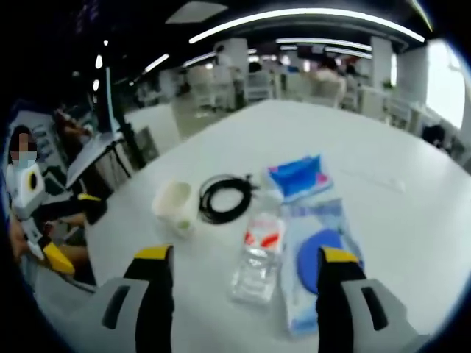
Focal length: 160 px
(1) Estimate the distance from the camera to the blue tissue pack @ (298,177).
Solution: approx. 304 millimeters
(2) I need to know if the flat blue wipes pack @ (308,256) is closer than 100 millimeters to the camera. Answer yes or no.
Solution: no
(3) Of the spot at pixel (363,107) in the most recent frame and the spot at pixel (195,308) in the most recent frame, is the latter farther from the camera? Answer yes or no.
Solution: no
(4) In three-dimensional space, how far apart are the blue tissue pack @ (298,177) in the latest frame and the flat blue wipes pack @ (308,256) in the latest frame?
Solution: approx. 165 millimeters
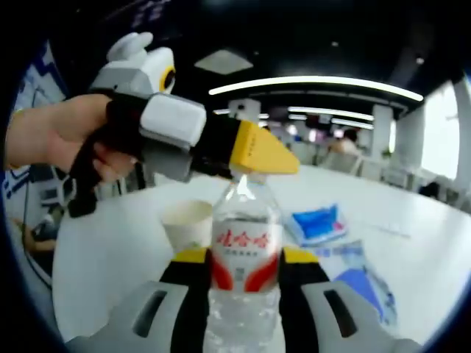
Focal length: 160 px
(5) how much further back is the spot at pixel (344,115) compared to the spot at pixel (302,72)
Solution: approx. 1700 millimeters
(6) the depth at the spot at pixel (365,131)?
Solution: approx. 3973 millimeters
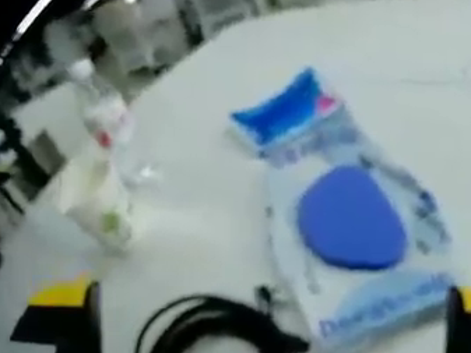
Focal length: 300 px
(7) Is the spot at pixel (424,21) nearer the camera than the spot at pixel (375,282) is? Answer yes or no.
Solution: no
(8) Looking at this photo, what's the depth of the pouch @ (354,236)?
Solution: approx. 200 millimeters
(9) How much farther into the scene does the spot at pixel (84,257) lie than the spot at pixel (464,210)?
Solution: approx. 136 millimeters
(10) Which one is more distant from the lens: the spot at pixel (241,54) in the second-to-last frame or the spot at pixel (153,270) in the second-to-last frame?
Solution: the spot at pixel (241,54) in the second-to-last frame
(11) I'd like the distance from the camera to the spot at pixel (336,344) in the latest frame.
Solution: approx. 138 millimeters
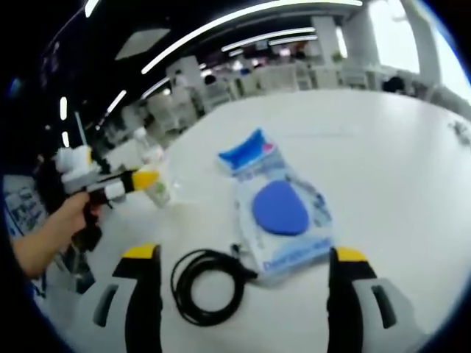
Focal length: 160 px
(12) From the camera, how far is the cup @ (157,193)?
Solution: approx. 266 millimeters
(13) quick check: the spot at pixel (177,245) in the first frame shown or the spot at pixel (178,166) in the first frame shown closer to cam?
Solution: the spot at pixel (177,245) in the first frame shown
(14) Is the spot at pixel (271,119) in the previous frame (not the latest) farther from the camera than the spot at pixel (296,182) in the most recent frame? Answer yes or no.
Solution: yes
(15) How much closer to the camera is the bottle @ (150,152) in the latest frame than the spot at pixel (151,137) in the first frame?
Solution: 1292 millimeters
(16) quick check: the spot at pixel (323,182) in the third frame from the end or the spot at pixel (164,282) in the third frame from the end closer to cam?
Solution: the spot at pixel (164,282) in the third frame from the end
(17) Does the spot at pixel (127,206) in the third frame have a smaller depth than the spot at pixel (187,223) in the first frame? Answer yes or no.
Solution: no
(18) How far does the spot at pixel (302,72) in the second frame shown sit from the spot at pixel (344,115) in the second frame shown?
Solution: approx. 2914 millimeters
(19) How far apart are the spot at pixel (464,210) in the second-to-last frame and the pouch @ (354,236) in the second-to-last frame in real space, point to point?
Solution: approx. 97 millimeters
